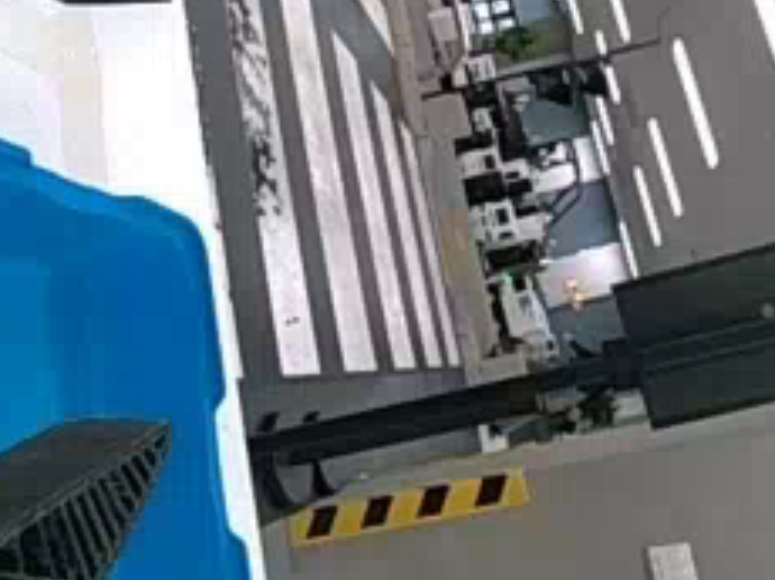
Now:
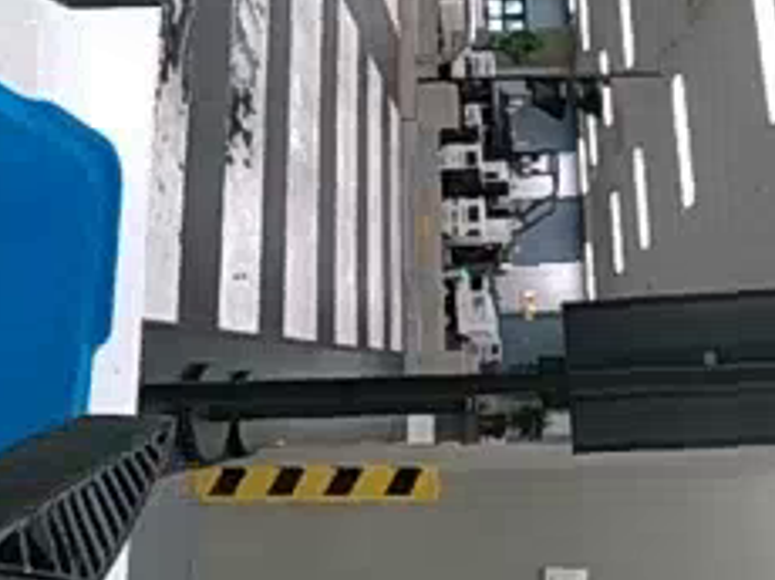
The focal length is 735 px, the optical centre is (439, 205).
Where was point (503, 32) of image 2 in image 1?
[496, 32]
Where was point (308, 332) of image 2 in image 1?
[367, 363]
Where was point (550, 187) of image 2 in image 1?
[572, 174]
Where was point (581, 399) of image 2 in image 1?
[652, 375]
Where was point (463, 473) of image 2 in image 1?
[547, 471]
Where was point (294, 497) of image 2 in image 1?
[388, 525]
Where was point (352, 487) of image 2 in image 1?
[442, 505]
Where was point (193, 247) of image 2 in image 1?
[243, 303]
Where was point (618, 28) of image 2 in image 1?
[608, 5]
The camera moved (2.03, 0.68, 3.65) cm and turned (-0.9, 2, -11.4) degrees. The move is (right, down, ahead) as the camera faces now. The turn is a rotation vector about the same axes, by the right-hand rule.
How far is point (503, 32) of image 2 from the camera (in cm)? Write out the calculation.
In image 1: (496, 32)
Lens distortion: small
Corrected for the turn = (496, 32) rotated by (0.9, -2, 11.4) degrees = (505, 33)
Shift in x = 505 − 503 = 2 px, too small to triangulate
Estimated depth ≈ 772.4 cm
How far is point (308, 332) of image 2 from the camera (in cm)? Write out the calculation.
In image 1: (367, 363)
Lens distortion: small
Corrected for the turn = (367, 363) rotated by (0.9, -2, 11.4) degrees = (313, 332)
Shift in x = 313 − 308 = 5 px, too small to triangulate
Estimated depth ≈ 371.1 cm
